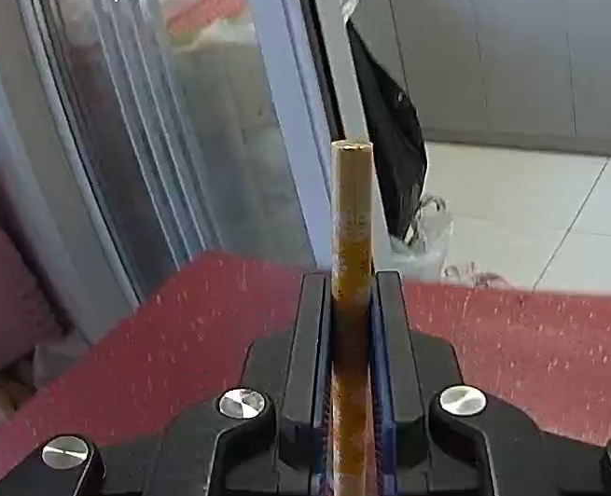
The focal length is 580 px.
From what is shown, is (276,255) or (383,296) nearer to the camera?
(383,296)

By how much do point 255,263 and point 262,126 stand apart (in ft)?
0.728

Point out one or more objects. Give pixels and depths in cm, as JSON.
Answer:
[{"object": "wooden chopstick", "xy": [352, 220], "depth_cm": 9.9}]

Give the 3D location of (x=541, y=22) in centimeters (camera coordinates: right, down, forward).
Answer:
(77.2, -71.7, 165.6)

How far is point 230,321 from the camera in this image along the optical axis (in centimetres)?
57.6

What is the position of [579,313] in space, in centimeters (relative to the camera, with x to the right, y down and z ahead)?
(23.2, 6.4, 45.2)

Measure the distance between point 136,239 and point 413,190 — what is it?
0.551 metres

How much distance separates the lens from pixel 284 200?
0.837 meters

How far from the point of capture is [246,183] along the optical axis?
834 mm

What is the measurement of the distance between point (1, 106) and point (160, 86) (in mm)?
491

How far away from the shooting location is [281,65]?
54.7 cm

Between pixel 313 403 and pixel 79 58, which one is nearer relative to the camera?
pixel 313 403

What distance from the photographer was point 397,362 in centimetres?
8.9

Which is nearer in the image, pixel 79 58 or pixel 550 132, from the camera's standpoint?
pixel 79 58

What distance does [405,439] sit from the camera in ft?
0.251

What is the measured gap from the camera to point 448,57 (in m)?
1.967

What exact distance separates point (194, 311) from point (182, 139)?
298 mm

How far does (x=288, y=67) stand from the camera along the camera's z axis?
543 mm
